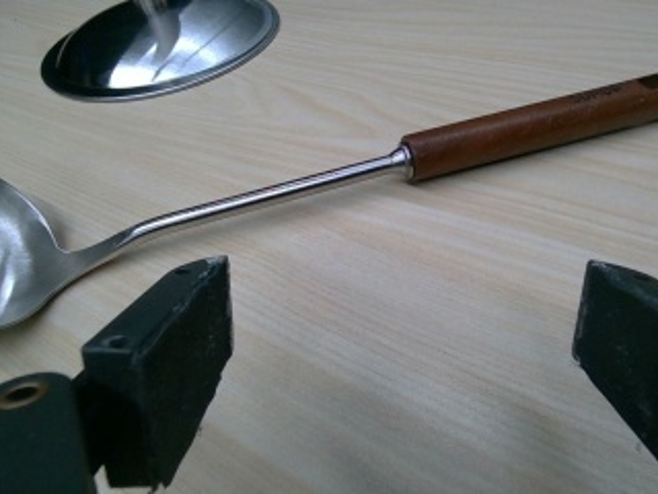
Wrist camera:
Prompt: distance between the can at (145, 189) and pixel (87, 206)? (Use "can't see it" if it's out of view.)
Response: can't see it

Prompt: distance from pixel (492, 23) to pixel (585, 42)?
Response: 5.3 cm

Prompt: What's the distance to the wooden handle at (550, 120) from the camera position? (Use "can't see it" if it's out of view.)
Response: 16.6 cm

Prompt: From this vantage point, how far off is pixel (539, 93)?
Response: 20.4 cm

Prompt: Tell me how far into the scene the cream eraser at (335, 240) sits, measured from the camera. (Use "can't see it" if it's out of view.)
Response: can't see it

